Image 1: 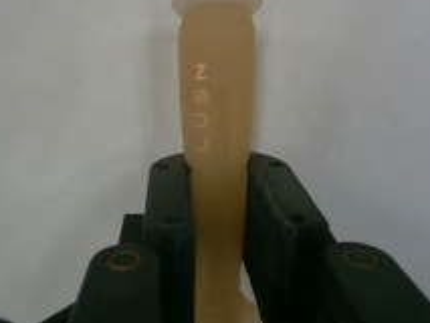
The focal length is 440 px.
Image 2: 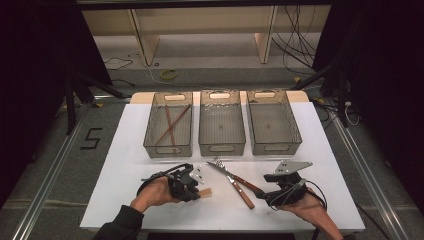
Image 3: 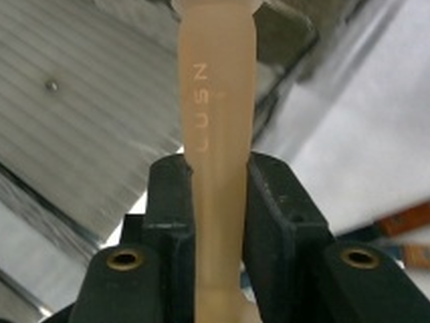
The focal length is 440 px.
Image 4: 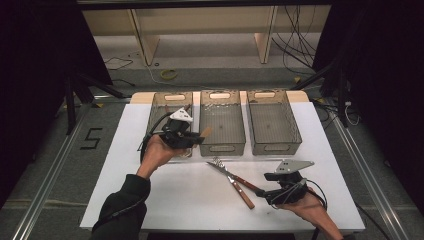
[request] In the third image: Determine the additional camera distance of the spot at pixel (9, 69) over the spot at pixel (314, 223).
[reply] Around 204 millimeters, I think.
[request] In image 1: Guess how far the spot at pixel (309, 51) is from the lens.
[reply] Roughly 119 millimeters.
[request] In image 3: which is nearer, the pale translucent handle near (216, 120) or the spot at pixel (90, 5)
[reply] The pale translucent handle near (216, 120) is closer.
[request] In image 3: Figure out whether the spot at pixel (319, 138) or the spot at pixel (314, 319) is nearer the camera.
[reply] The spot at pixel (314, 319), I think.
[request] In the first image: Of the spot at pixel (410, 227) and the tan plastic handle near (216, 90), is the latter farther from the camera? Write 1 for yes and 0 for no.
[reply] 0
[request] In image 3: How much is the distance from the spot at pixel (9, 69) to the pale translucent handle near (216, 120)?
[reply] Looks like 240 millimeters.
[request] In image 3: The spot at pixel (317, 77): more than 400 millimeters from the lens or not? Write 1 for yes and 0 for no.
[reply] 0
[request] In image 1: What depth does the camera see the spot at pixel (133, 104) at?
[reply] 114 millimeters or so.
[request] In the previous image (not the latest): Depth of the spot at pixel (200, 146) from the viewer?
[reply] Maybe 87 millimeters.
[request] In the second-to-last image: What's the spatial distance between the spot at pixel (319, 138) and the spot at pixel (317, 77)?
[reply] Estimated: 50 millimeters.
